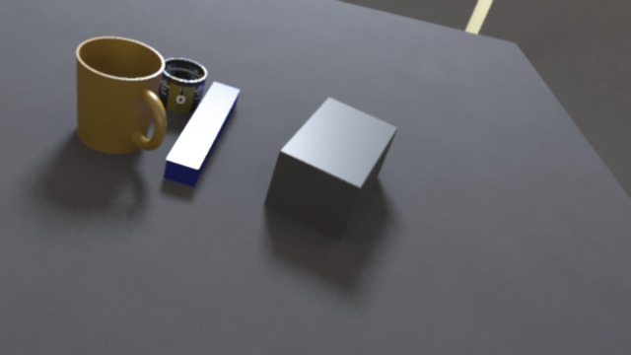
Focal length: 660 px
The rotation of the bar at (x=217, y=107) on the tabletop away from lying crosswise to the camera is 82 degrees.
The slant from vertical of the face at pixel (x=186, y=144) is 90 degrees.
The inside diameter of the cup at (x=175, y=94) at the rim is 4.3 cm.
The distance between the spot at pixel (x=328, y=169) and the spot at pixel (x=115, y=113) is 18.6 cm.
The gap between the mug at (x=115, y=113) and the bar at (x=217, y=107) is 1.1 cm.
